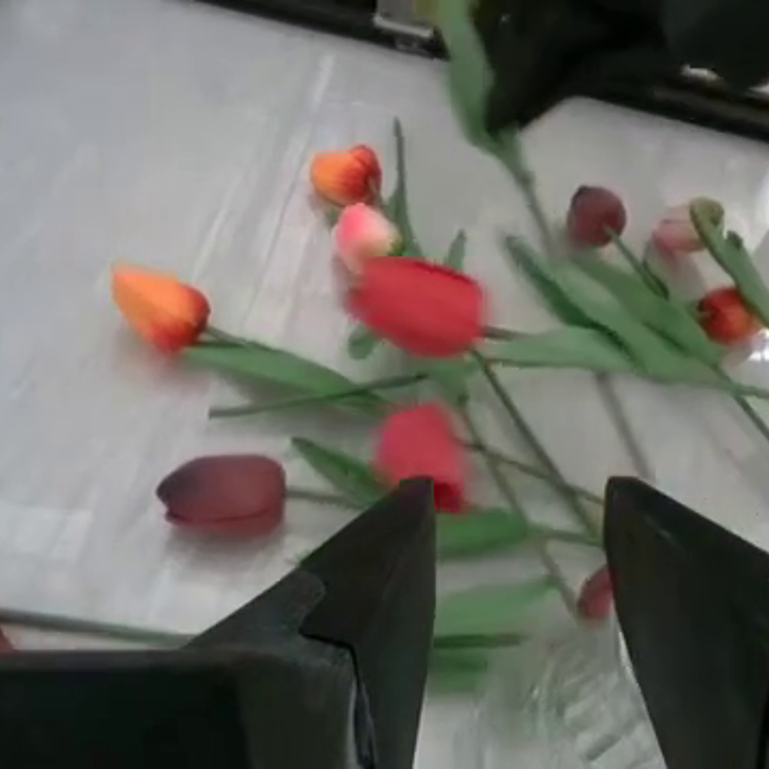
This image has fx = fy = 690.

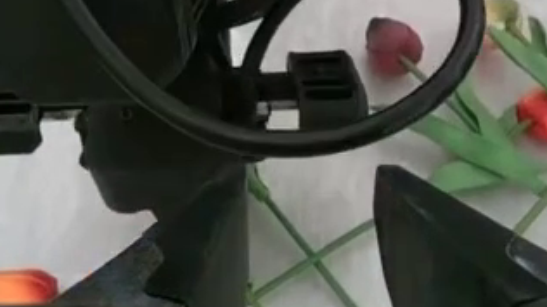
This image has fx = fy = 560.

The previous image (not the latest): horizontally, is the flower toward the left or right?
left
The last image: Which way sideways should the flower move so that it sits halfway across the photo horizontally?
left
